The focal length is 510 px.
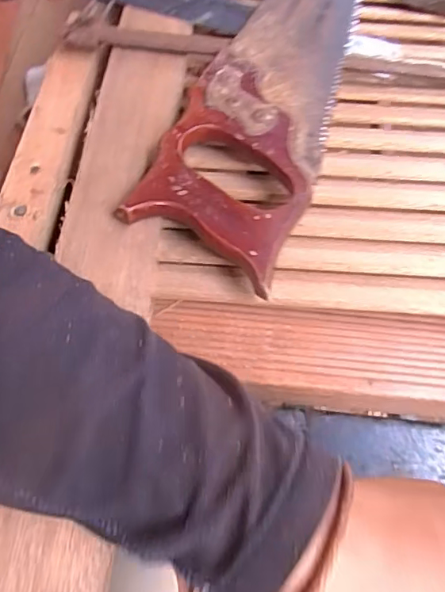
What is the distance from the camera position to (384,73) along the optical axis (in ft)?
1.217

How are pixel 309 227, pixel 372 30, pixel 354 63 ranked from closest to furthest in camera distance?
pixel 309 227 → pixel 354 63 → pixel 372 30

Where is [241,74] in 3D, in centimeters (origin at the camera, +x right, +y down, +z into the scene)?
(1.4, -16.3, 34.4)

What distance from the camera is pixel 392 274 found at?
0.323 m

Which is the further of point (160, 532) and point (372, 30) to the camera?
point (372, 30)

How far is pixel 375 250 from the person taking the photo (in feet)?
1.091

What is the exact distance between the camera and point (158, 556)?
21.8cm

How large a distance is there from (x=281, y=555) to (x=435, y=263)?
0.209m

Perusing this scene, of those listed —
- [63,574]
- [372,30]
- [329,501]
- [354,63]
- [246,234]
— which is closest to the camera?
[329,501]

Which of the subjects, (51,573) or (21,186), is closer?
(51,573)

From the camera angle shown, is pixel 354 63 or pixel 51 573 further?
pixel 354 63

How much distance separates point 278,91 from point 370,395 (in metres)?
0.215

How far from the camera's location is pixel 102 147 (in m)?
0.349

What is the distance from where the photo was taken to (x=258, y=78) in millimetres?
349

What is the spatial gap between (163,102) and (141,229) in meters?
0.113

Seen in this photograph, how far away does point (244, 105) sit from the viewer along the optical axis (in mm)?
335

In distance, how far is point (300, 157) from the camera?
0.327 metres

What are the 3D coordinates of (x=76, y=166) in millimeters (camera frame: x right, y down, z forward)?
(-100, -93, 343)

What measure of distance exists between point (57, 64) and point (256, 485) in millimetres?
348

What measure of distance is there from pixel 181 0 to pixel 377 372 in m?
0.337

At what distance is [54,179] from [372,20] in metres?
0.309

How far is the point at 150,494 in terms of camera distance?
21.0 cm

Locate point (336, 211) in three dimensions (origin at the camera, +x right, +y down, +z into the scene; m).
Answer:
(0.079, -0.061, 0.343)
